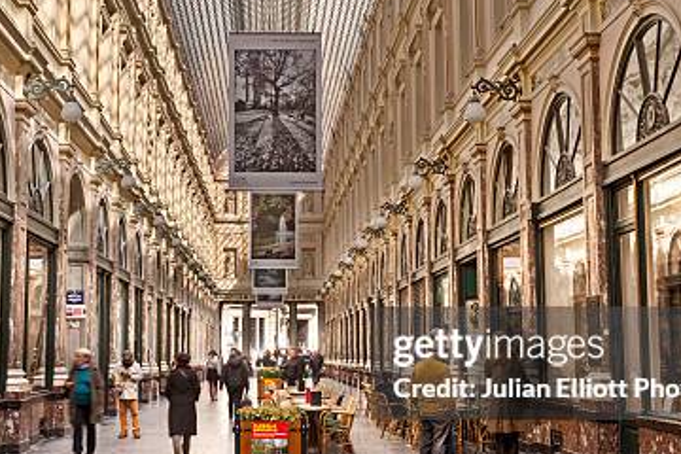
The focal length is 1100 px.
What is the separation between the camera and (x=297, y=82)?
76.4 feet

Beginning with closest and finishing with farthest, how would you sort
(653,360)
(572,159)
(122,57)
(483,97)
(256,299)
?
(653,360) → (572,159) → (483,97) → (122,57) → (256,299)

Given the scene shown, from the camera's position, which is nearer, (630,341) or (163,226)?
(630,341)

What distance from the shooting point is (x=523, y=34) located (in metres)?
16.8

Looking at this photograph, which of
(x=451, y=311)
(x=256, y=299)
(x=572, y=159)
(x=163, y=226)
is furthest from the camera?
(x=256, y=299)

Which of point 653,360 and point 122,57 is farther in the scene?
point 122,57

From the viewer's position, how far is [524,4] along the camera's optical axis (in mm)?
16698

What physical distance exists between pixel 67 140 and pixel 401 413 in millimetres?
7743

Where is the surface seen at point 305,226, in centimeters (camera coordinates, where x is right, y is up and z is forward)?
(-231, 6, 7220)

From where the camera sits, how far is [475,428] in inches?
680

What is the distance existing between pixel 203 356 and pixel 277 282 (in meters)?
14.6

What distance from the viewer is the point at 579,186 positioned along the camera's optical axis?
550 inches

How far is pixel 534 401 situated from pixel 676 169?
4.82 meters

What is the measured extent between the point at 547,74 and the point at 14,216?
26.3ft

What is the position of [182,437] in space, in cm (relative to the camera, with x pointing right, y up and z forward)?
(-228, -305, 1575)

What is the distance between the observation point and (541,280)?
16.1 m

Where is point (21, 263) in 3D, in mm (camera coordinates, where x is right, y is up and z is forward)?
(-4844, -561, 16459)

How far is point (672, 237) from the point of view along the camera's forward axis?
37.0ft

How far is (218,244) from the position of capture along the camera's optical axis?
7448cm

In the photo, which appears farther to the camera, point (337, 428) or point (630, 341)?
point (337, 428)

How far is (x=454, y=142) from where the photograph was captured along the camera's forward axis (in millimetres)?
22294

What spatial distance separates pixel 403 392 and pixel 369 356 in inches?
872

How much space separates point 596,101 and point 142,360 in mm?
20330
